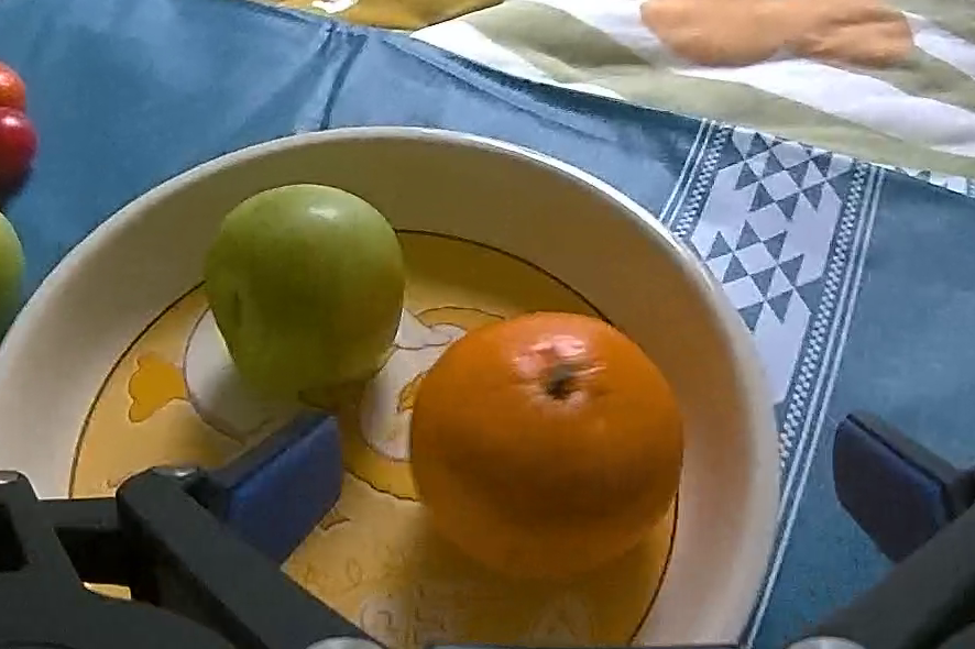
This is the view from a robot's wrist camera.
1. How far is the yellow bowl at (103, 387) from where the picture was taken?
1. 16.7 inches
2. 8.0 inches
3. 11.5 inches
2
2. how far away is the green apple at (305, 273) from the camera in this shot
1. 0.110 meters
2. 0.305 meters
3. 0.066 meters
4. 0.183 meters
4
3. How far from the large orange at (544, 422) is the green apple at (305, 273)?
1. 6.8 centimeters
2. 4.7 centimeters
1
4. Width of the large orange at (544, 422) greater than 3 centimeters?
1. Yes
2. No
1
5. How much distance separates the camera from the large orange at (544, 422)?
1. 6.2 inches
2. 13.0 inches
1
